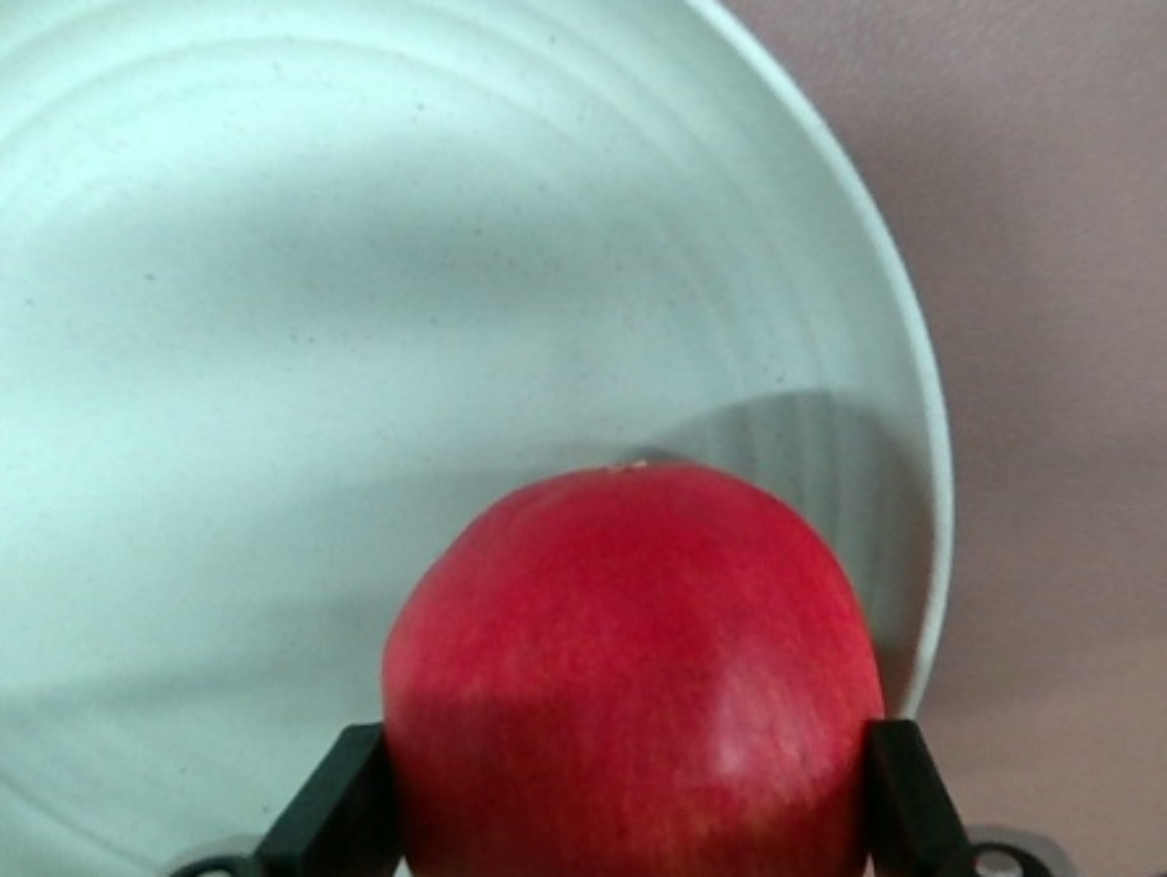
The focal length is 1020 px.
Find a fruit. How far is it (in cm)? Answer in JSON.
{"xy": [629, 668], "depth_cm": 12.4}
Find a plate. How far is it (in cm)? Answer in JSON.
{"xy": [325, 195], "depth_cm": 16.8}
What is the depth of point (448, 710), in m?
0.130
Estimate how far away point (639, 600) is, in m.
0.129
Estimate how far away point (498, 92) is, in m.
0.161
